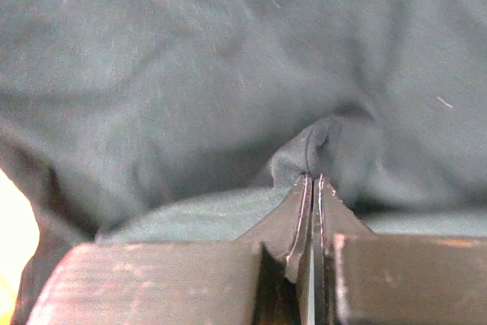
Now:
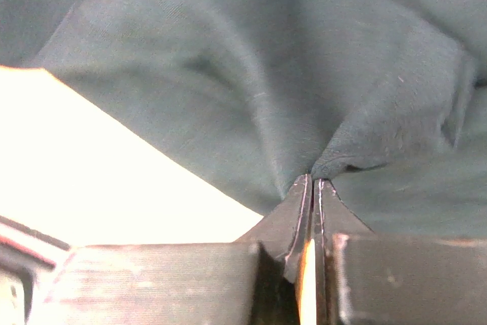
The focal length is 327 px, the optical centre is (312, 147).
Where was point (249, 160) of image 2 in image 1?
hidden
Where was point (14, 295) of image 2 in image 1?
out of view
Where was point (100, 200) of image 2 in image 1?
out of view
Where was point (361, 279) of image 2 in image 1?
on the gripper
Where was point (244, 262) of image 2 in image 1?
on the gripper
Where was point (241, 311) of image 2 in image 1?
on the gripper
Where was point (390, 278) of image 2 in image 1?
on the gripper
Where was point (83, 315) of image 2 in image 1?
on the gripper
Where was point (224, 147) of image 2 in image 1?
hidden
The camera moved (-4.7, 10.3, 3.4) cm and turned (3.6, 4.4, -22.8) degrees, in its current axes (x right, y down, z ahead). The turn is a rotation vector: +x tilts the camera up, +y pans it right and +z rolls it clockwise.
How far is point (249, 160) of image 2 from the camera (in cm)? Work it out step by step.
In image 1: hidden, so can't triangulate
Estimated depth ~ 19.9 cm
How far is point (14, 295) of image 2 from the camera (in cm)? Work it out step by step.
In image 1: out of view, so can't triangulate
Estimated depth ~ 28.0 cm
